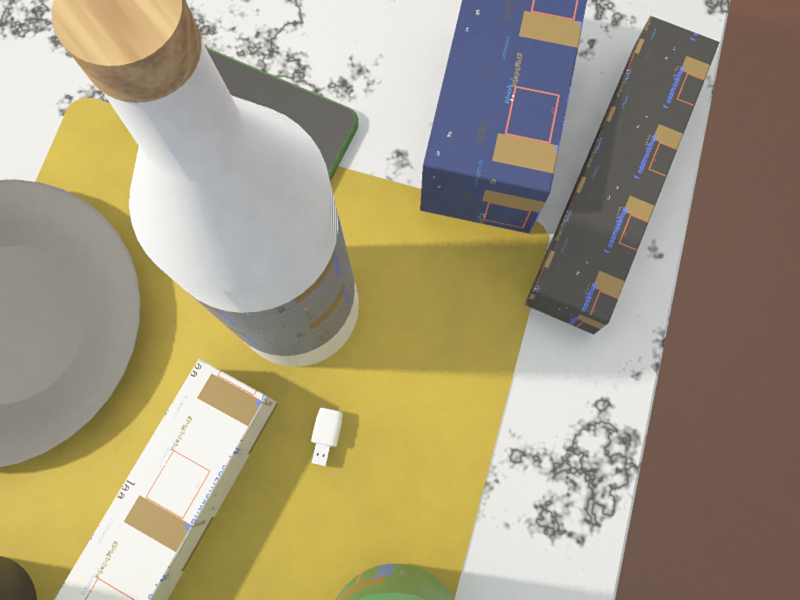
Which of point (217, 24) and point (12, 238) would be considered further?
point (217, 24)

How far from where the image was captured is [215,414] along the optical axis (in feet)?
1.342

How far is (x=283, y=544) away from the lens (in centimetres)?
43.2

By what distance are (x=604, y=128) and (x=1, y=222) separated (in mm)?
376

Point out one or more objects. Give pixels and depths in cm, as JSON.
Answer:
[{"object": "plug", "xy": [325, 434], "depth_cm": 43.3}, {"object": "bottle", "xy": [219, 182], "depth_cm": 23.4}]

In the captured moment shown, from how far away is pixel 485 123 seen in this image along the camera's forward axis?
416 millimetres

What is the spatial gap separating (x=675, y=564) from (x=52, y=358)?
1077mm

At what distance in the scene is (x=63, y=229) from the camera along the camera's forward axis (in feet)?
1.526

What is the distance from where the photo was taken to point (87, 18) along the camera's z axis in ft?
0.563

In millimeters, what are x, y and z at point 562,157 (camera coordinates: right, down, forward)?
(106, -93, 489)

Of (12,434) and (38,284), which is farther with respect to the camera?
(38,284)

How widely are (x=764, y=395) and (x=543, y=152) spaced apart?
104.8 cm

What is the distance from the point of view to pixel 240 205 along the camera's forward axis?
0.802 ft

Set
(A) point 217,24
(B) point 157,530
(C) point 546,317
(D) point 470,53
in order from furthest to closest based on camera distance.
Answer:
1. (A) point 217,24
2. (C) point 546,317
3. (D) point 470,53
4. (B) point 157,530

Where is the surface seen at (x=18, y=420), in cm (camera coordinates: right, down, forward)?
(-22.4, 7.1, 43.9)

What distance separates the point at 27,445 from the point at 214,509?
0.113m

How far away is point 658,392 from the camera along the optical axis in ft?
4.192

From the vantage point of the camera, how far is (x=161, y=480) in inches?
15.78
